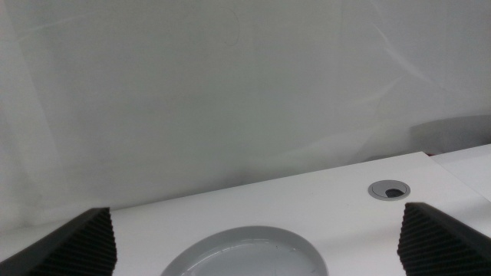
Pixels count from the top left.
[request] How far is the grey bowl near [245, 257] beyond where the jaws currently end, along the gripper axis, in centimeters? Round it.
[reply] About 24 cm along the axis.
